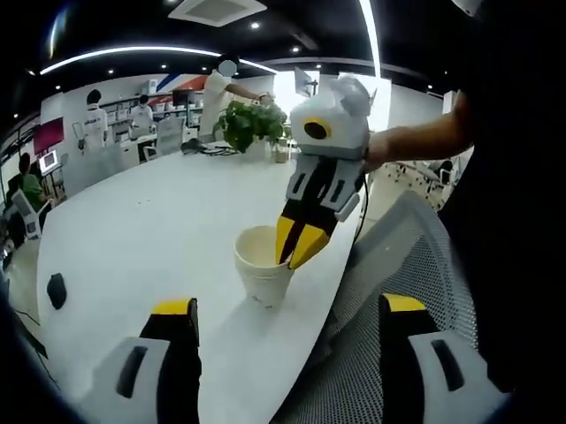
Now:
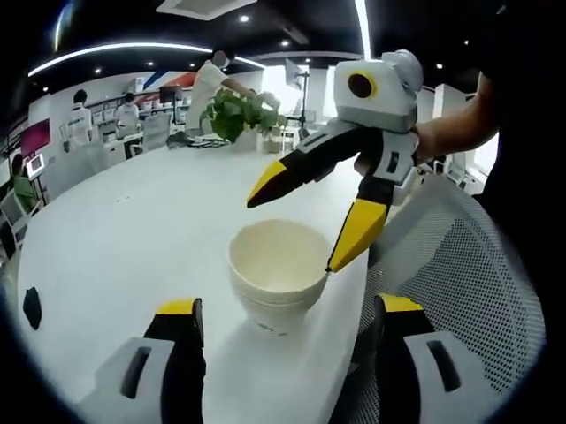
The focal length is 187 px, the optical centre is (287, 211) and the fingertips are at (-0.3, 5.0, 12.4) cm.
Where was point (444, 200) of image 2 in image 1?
[413, 213]
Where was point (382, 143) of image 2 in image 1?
[334, 173]
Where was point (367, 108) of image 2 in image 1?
[325, 145]
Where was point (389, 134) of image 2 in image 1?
[343, 163]
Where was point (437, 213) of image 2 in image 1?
[407, 224]
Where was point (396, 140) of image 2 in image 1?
[346, 169]
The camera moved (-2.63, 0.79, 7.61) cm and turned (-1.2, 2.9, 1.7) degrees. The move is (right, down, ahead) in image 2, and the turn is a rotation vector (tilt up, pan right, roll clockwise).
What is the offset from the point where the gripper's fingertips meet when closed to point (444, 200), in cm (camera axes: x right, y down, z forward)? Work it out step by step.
Same point in image 1: (413, 213)
Lens distortion: too large to triangulate
Depth ≈ 20.1 cm
Right of the camera ≈ 23.0 cm
Down from the camera ≈ -1.6 cm
Offset = (right, down, depth) - fingertips = (23.0, -1.6, 20.1) - (-0.3, 5.0, 12.4) = (23.3, -6.6, 7.7) cm
Is that point where the fingertips would close? no
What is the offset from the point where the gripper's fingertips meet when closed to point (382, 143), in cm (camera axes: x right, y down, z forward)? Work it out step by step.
Same point in image 1: (334, 173)
Lens distortion: too large to triangulate
Depth ≈ 13.7 cm
Right of the camera ≈ 8.1 cm
Down from the camera ≈ -5.8 cm
Offset = (right, down, depth) - fingertips = (8.1, -5.8, 13.7) - (-0.3, 5.0, 12.4) = (8.4, -10.8, 1.3) cm
Is that point where the fingertips would close? no
